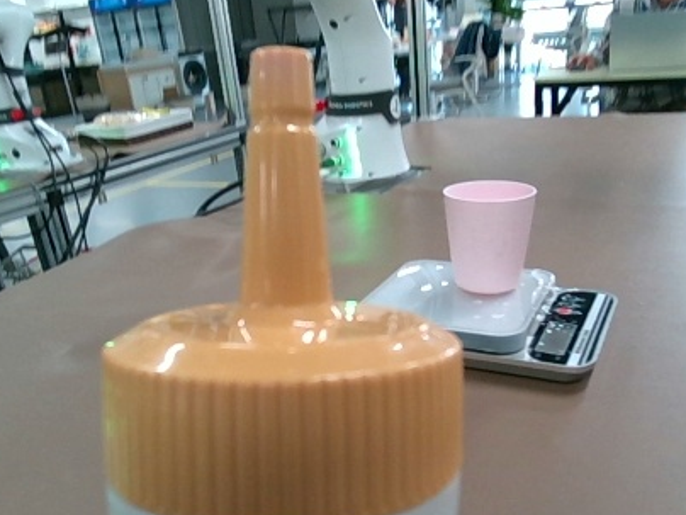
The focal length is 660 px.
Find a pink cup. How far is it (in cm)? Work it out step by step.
Position in the image: (488, 213)
Endpoints: (449, 237), (528, 237)
Apparent size = 528 - 449 = 79 px
Physical size ≈ 6.5 cm
Depth = focal length · physical size / apparent size = 660 · 6.5 / 79 = 54.3 cm
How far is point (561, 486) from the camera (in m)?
0.39
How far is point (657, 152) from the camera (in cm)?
118.3
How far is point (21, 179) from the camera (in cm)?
151.8
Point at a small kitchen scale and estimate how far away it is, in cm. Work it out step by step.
Position in the image: (542, 330)
Endpoints: (366, 298), (604, 333)
Apparent size = √((604 - 366)² + (333 - 298)²) = 241 px
Physical size ≈ 19.9 cm
Depth = focal length · physical size / apparent size = 660 · 19.9 / 241 = 54.5 cm
